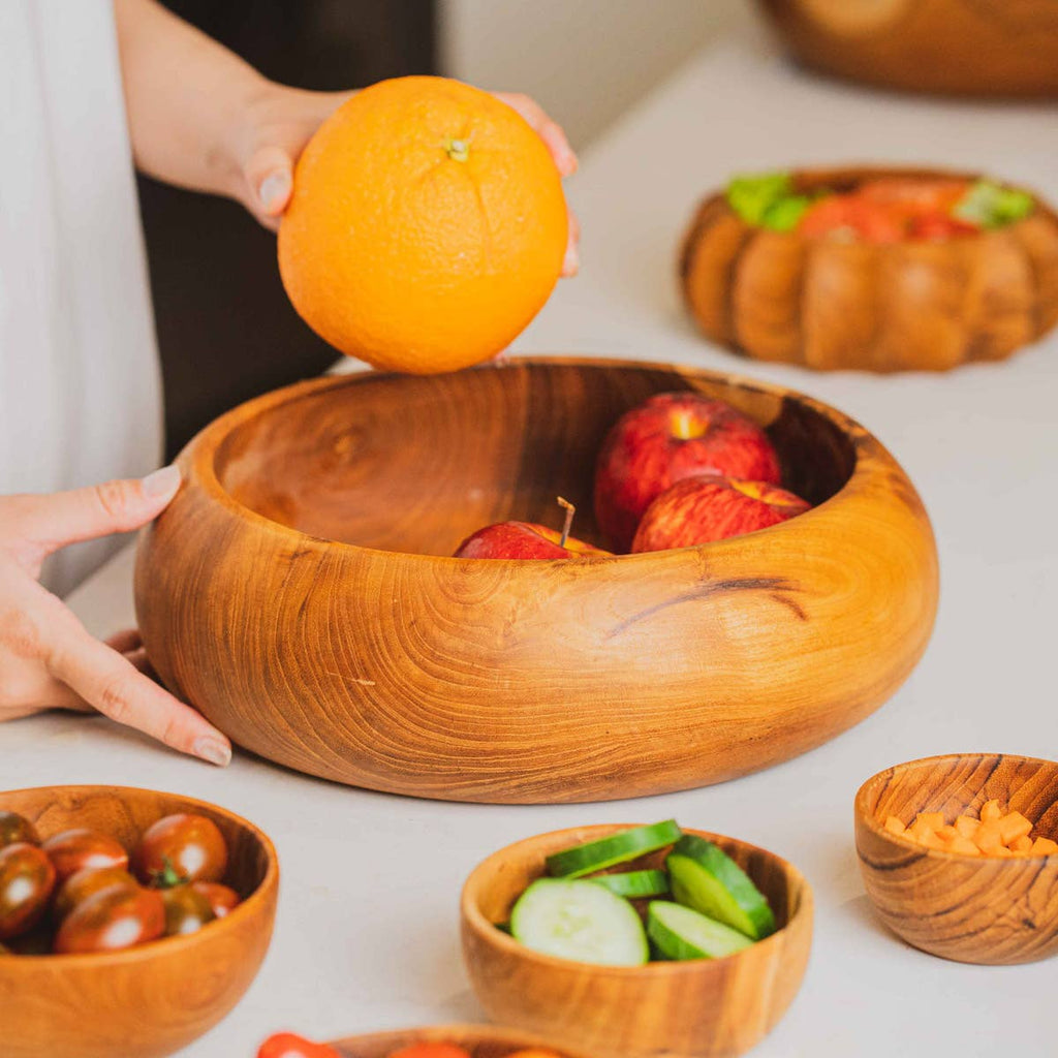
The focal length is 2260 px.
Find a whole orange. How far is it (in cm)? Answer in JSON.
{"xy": [424, 225], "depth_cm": 80.5}
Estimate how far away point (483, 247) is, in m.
0.815
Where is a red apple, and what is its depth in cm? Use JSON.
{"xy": [673, 456], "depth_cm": 91.5}
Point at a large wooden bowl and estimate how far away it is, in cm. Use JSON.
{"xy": [524, 640], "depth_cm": 75.5}
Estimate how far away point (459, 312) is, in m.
0.827
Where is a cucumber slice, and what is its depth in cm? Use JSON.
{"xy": [613, 849], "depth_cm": 68.1}
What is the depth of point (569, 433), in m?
0.994
